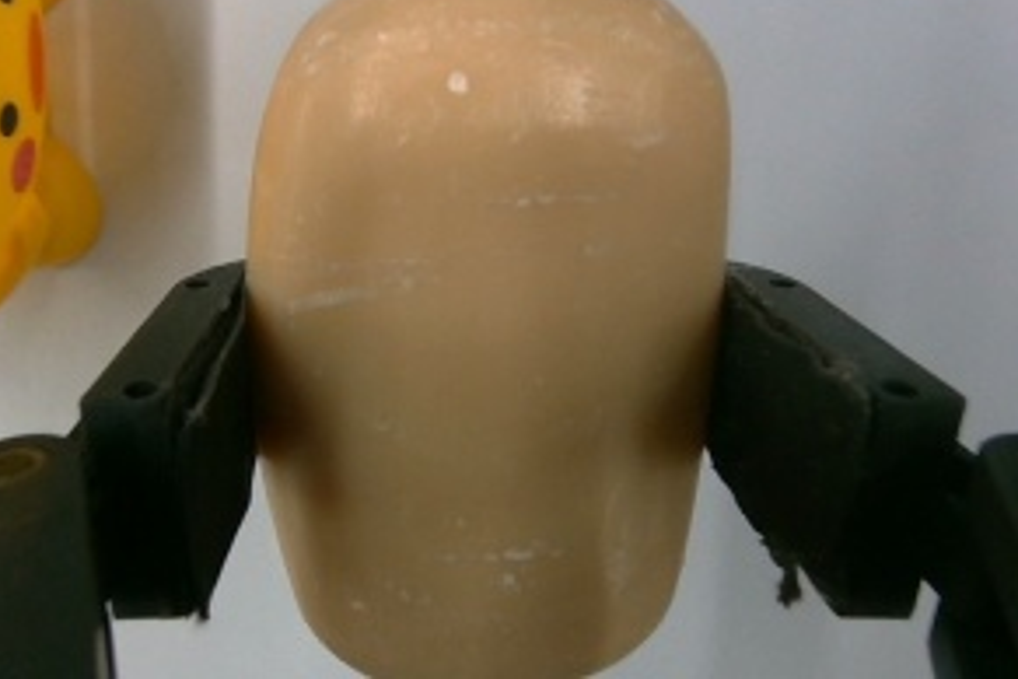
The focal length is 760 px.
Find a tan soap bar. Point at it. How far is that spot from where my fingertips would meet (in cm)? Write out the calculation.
Where the fingertips would meet: pixel (484, 309), depth ~ 11.4 cm
Tan soap bar: pixel (488, 211), depth ~ 7.6 cm
Forward = object depth - fingertip depth = 7.6 - 11.4 = -3.8 cm
Right of the fingertips ~ -0.3 cm
Down from the fingertips ~ -1.2 cm
Total distance = sqrt(forward**2 + right**2 + down**2) = sqrt((-3.8)**2 + (-0.3)**2 + (-1.2)**2) = 4.0 cm
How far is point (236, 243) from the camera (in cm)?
17.0
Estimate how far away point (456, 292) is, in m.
0.078
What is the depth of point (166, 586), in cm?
7.3
